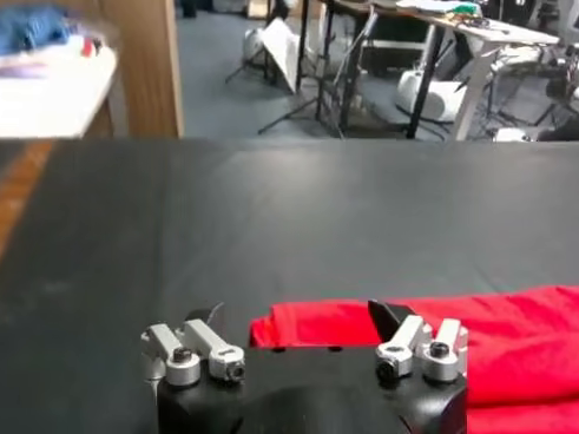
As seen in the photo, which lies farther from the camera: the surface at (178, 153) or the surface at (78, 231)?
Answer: The surface at (178, 153)
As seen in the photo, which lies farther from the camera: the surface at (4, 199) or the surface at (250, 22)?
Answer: The surface at (250, 22)
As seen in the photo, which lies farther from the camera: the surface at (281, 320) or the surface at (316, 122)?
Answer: The surface at (316, 122)
